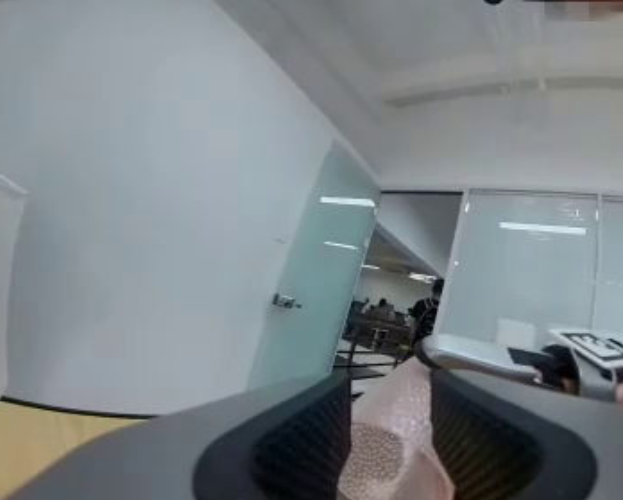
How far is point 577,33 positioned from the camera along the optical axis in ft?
3.654

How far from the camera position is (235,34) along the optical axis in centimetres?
155.0

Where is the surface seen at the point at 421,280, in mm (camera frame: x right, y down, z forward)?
(1808, 525, 4208)

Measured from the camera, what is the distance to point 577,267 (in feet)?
4.349

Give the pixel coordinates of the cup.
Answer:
[391, 457]

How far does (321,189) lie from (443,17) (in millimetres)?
1899

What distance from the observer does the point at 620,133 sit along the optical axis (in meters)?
1.206

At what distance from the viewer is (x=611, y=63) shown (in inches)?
41.92

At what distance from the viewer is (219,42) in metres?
1.493

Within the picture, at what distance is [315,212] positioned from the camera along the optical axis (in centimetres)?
222.4

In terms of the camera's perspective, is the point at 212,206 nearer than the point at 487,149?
Yes

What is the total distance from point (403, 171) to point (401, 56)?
123.7 centimetres

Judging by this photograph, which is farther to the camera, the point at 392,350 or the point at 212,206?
the point at 392,350

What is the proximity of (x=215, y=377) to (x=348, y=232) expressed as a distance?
1.606m

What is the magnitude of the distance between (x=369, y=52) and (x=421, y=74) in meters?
0.600

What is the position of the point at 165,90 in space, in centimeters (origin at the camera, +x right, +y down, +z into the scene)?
(-85.3, -85.8, 136.3)

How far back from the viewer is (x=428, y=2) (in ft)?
5.355

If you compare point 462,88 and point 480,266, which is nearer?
point 480,266
